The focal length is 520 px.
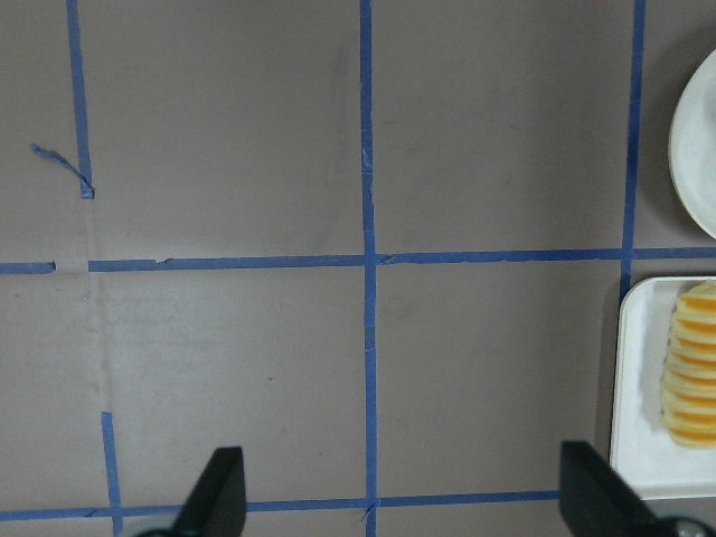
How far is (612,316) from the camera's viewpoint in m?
0.490

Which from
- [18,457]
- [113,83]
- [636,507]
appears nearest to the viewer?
[636,507]

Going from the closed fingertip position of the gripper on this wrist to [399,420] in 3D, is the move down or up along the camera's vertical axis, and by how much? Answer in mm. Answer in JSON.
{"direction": "down", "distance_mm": 87}

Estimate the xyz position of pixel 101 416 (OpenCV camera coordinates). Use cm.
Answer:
(-24.2, 13.8, 48.5)

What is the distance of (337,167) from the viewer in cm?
45.9

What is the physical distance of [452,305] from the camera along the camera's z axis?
483 millimetres

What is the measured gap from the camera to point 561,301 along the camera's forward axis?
1.595 ft

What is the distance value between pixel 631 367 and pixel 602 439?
77mm

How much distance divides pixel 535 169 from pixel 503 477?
0.298 m

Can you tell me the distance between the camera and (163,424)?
48.8 cm

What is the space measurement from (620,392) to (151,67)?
20.36 inches

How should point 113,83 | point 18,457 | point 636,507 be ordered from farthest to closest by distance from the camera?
point 18,457
point 113,83
point 636,507

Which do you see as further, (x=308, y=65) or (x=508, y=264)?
(x=508, y=264)

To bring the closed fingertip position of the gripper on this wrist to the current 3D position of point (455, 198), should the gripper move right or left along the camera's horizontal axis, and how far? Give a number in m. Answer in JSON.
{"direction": "right", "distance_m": 0.074}

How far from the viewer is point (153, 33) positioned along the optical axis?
43.5 cm

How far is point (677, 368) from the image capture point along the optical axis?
1.568 ft

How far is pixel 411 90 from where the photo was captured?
0.451 meters

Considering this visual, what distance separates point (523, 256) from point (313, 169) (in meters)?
0.206

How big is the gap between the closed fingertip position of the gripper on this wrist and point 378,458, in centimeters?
36.5

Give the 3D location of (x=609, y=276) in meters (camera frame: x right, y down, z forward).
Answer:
(0.232, 0.008, 0.484)

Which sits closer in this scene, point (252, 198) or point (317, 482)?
point (252, 198)

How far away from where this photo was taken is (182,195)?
457mm

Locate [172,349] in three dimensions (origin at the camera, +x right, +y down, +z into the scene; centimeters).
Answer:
(-17.2, 7.4, 47.8)

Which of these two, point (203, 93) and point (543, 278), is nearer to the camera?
point (203, 93)

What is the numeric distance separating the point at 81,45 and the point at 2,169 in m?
0.127

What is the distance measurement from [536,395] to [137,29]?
0.484 meters

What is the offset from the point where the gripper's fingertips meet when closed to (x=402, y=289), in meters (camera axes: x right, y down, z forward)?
(0.027, -0.039, 0.318)
